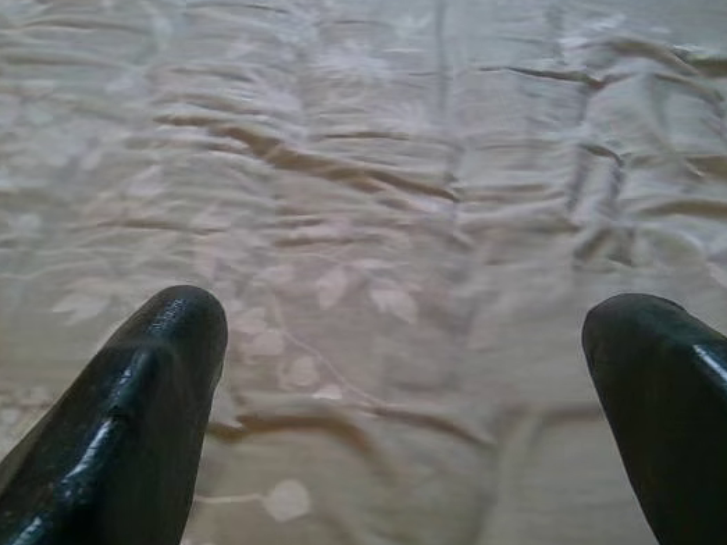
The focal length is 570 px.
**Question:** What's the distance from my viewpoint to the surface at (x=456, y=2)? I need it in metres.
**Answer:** Roughly 0.680 m.

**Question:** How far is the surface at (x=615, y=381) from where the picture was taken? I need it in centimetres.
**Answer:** Approximately 9.2 cm.

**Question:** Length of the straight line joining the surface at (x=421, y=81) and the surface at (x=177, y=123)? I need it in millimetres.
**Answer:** Estimated: 237 mm.

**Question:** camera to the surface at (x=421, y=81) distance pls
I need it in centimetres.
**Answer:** Around 55.7 cm.

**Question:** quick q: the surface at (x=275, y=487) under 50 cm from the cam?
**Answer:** yes

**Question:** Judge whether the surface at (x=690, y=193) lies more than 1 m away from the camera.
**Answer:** no

